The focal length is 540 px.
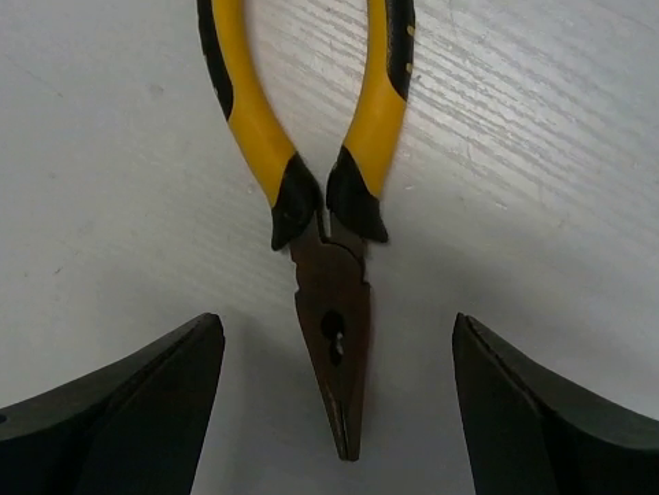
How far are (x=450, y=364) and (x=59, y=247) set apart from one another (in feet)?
0.43

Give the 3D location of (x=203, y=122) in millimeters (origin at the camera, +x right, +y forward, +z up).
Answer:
(-38, 164, 37)

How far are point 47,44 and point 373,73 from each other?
0.10 m

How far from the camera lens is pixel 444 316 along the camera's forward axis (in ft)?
0.53

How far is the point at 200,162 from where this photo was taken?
6.53 inches

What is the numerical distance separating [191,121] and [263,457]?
11.0 centimetres

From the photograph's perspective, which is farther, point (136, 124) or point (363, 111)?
point (136, 124)

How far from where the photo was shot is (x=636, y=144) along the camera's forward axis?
0.15 m

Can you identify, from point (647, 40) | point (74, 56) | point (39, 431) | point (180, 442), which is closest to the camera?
point (39, 431)

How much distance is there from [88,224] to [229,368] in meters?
0.06

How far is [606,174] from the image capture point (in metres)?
0.15

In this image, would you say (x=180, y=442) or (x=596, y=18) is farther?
(x=596, y=18)

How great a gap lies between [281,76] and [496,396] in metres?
0.11

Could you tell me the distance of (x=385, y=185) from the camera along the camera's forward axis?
0.520 feet

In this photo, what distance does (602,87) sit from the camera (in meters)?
0.15

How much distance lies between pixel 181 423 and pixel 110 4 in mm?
123

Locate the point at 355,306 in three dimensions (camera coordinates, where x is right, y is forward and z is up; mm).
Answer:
(8, 155, -17)

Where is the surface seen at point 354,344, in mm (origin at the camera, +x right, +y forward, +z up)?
(7, 157, -29)

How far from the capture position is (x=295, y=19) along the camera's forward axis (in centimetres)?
15.6

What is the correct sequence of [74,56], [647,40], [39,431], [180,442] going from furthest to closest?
[74,56]
[647,40]
[180,442]
[39,431]

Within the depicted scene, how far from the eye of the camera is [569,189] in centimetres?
15.1

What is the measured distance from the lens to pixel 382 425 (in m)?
0.17

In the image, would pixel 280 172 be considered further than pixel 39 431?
Yes
